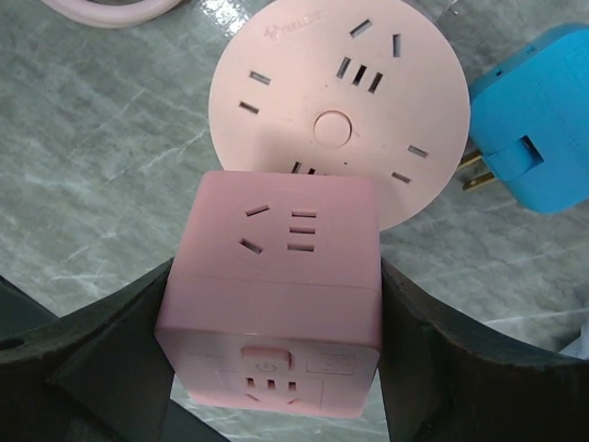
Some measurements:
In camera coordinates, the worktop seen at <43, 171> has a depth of 23.8 centimetres.
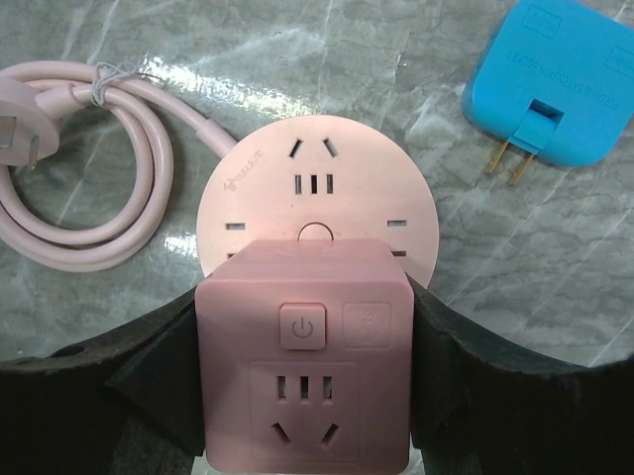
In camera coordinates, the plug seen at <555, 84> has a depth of 15.7 centimetres.
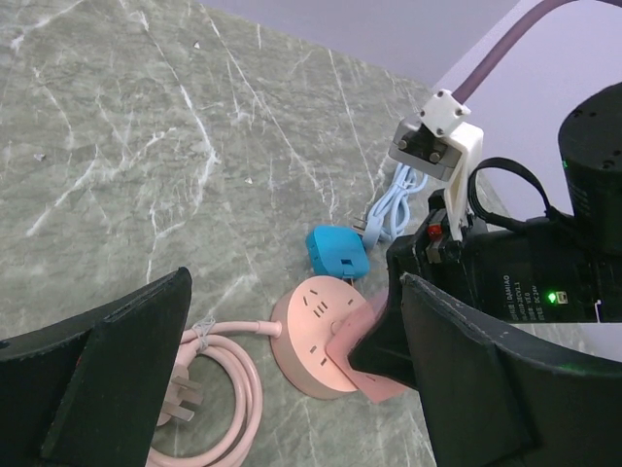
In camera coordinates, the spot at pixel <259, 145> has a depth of 42.9 centimetres.
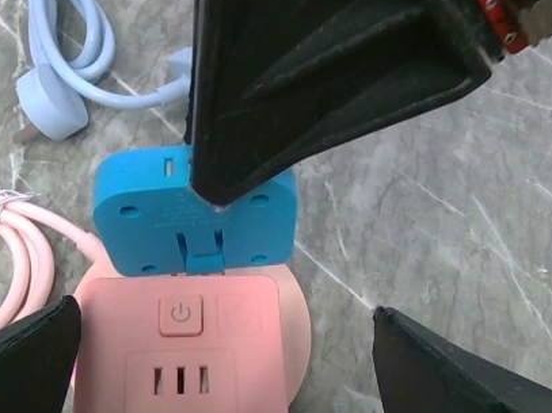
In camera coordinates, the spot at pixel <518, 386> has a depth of 8.9 centimetres.
